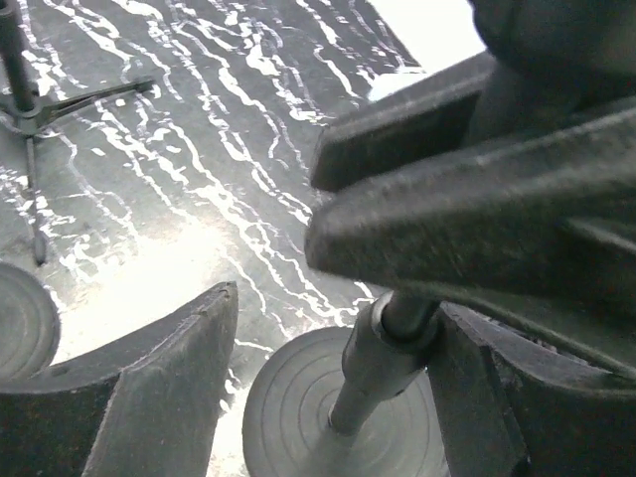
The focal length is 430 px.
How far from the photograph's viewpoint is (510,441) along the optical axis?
7.3 cm

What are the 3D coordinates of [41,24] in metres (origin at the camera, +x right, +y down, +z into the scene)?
(-0.270, -0.210, 0.427)

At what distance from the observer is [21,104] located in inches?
13.67

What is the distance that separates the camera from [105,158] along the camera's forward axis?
41.6 cm

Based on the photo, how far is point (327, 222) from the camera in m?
0.062

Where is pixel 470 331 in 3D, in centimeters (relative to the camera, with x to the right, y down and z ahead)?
(3.6, 2.2, 9.9)

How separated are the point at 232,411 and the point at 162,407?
339 millimetres

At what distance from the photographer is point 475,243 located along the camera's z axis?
0.058m

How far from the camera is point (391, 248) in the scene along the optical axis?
6.0cm

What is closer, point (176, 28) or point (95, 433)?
point (95, 433)

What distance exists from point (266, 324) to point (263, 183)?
0.155m

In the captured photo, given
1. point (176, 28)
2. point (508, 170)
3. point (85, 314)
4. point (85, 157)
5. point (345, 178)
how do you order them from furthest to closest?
point (176, 28)
point (85, 157)
point (85, 314)
point (345, 178)
point (508, 170)

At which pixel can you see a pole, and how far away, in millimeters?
(379,363), 118 millimeters

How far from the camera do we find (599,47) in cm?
4.3

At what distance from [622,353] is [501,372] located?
20 mm

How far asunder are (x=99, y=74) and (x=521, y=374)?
0.484 m

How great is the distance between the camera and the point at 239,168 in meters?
0.473

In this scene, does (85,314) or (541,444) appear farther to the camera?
(85,314)
